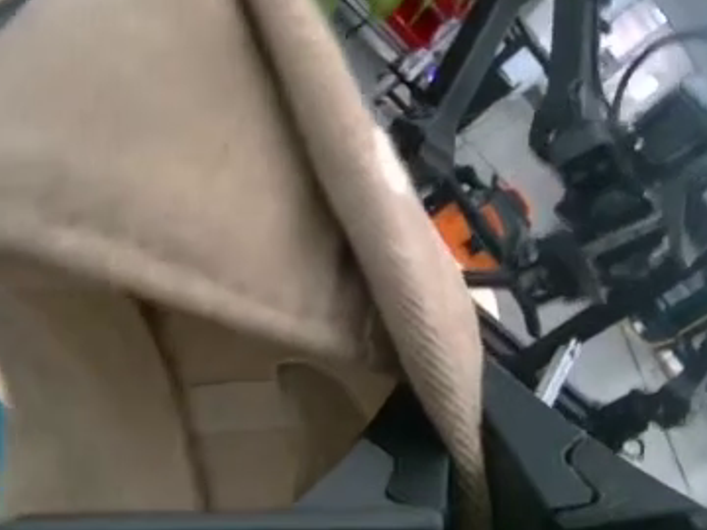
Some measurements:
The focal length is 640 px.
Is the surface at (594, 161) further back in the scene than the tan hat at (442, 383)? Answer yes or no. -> yes
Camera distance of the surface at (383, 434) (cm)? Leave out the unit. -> 7.5
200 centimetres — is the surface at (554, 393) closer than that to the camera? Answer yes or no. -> yes
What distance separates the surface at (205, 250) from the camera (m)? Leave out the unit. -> 0.092
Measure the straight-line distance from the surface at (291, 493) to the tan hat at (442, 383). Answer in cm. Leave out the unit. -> 5.4
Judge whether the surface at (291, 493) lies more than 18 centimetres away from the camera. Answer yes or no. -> no
